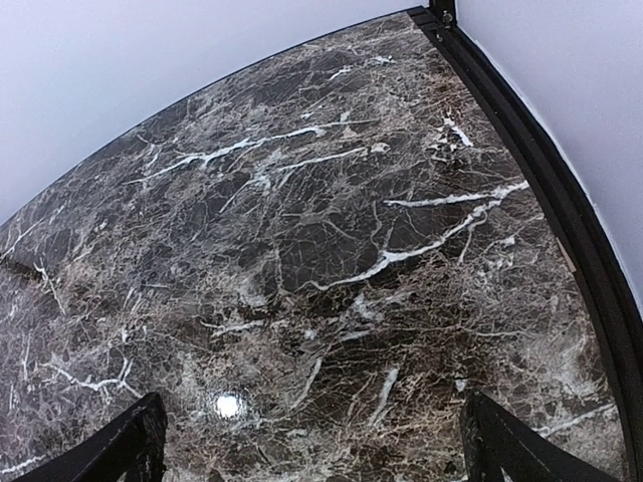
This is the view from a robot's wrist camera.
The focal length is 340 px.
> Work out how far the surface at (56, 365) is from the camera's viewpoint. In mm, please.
324 millimetres.
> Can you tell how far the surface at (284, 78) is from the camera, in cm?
38.0 centimetres.
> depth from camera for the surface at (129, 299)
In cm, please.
31.9 centimetres.
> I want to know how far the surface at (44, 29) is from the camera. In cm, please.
30.9 centimetres.
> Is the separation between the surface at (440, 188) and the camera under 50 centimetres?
Yes.
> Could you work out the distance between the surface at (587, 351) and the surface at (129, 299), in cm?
40.1 centimetres.
